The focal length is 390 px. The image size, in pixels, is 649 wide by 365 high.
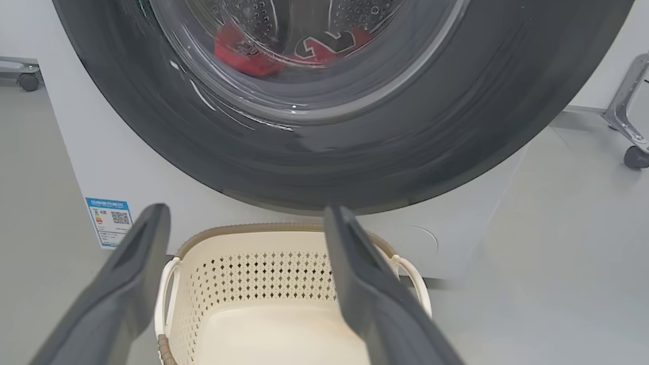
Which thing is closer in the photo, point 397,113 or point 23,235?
point 397,113

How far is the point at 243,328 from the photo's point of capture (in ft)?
1.820

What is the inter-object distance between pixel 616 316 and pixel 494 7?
0.578 meters

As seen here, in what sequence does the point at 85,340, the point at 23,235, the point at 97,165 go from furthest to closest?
the point at 23,235 > the point at 97,165 > the point at 85,340

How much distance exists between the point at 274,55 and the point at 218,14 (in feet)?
0.277

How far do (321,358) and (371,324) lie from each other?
1.671ft

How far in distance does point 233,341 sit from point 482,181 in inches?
15.62

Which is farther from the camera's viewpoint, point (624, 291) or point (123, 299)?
point (624, 291)

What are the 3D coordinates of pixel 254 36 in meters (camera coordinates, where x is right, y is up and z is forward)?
(-0.087, 0.184, 0.476)

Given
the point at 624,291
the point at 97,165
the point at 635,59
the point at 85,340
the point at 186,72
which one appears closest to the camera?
the point at 85,340

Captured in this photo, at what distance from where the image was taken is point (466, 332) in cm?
62.1

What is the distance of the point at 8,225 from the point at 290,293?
0.550 m

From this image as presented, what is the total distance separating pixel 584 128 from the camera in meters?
1.236

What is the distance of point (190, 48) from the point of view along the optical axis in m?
0.419

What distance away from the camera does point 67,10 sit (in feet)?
1.153

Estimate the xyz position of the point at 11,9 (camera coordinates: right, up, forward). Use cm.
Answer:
(-86.3, 48.7, 92.0)

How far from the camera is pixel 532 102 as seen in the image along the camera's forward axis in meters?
0.329

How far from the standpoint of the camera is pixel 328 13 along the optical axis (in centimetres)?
46.5

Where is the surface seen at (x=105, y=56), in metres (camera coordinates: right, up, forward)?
(-0.233, 0.136, 0.379)

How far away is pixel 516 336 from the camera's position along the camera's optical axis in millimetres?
628

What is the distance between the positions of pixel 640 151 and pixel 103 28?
1199mm

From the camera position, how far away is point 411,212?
1.839 ft
